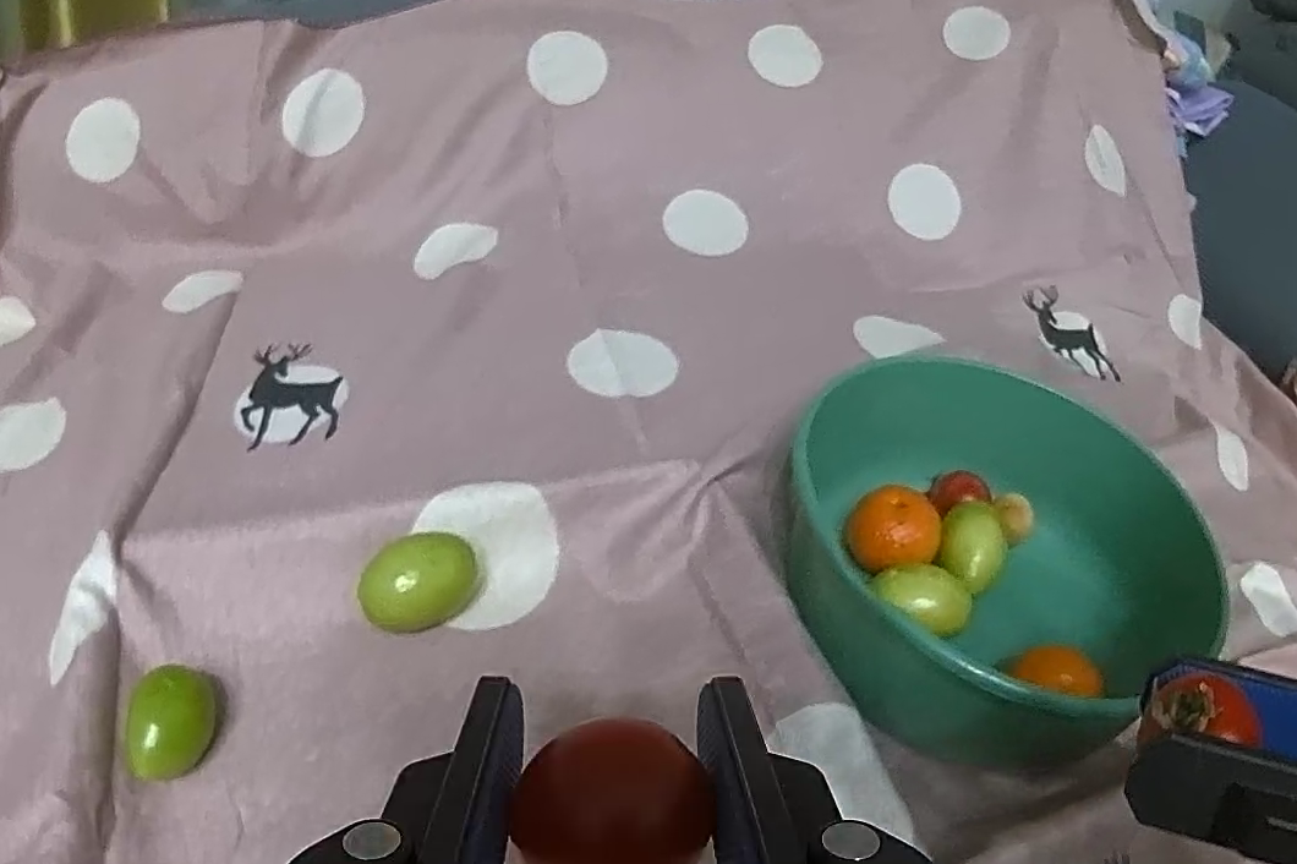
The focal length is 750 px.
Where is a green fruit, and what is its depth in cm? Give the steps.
Location: (419, 581)
Opposite edges: (359, 601), (477, 562)
Size in pixels = √((477 − 359)² + (601 − 562)²) = 124 px
Actual size ≈ 5.1 cm
Depth = focal length × actual size / size in pixels = 750 × 5.1 / 124 = 30.8 cm
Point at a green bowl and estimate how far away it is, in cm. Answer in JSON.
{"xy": [1118, 570], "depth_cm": 32.2}
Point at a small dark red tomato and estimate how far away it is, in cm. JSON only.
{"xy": [616, 802], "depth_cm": 9.5}
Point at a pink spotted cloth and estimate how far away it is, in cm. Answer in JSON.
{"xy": [568, 250], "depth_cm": 53.6}
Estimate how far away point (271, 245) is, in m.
0.537
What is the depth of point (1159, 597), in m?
0.289
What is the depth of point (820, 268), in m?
0.560
